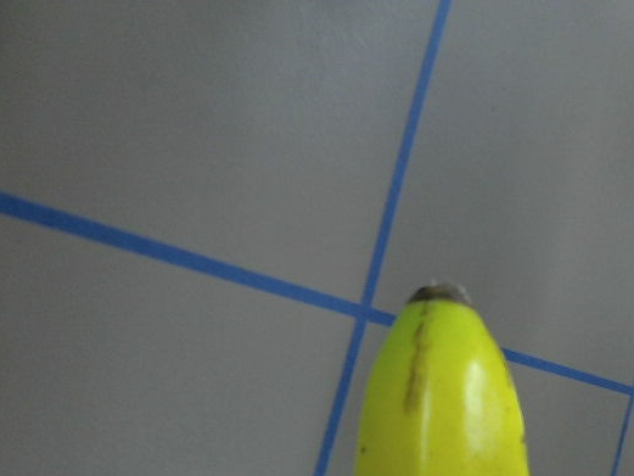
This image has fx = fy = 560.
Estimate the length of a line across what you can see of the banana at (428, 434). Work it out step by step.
Real size ≈ 3.7 cm
Opposite edges: (359, 434), (523, 434)
Apparent size = 523 - 359 = 164 px
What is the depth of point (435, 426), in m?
0.118
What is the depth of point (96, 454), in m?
0.319
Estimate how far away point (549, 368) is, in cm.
51.9
